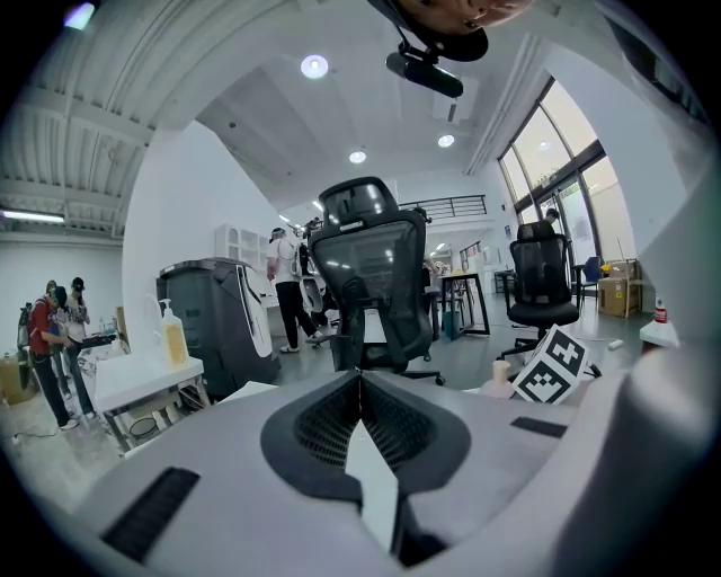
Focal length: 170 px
depth of the surface at (264, 374)	1.20 m.
distance from camera to the surface at (408, 185)	5.99 m.
the surface at (249, 149) depth	4.18 m.
measured depth of the surface at (469, 166)	4.82 m.
farthest of the surface at (453, 183) and the surface at (205, 230)	The surface at (453, 183).
the surface at (471, 207) camera depth	5.35 m.
measured distance the surface at (205, 230) to the surface at (408, 185)	6.67 m.
distance the surface at (471, 207) to the surface at (469, 166)	1.59 m.
